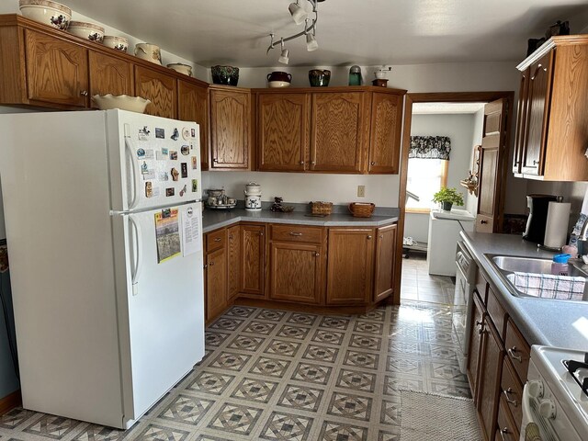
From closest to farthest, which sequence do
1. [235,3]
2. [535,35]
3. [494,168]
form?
1. [235,3]
2. [535,35]
3. [494,168]

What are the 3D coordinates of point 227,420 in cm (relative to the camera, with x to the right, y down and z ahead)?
(-36, 108, 225)

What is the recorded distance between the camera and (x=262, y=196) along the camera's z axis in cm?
435

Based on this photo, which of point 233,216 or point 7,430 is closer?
point 7,430

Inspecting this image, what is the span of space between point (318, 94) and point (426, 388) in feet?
8.45

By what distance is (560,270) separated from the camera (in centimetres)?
219

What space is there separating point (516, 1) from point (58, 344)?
3074 mm

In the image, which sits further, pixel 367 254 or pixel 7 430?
pixel 367 254

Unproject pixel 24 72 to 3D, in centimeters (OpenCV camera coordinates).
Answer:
(-130, -72, 201)

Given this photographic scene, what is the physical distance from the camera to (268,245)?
3.81 meters

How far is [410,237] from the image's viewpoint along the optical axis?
6.66m

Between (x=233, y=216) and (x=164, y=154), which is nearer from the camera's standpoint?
(x=164, y=154)

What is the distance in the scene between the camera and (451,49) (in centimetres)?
332

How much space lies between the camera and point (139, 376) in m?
2.15

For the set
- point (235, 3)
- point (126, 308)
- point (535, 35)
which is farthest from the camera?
point (535, 35)

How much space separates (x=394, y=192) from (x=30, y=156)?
3.05 m

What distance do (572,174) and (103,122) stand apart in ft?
7.83

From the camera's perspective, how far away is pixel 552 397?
1047mm

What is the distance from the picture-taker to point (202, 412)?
2.32m

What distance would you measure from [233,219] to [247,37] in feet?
4.86

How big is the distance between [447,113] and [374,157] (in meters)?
3.27

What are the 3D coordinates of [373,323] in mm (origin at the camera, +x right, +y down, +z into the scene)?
(692, 900, 3625)

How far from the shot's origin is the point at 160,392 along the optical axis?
2.35 m
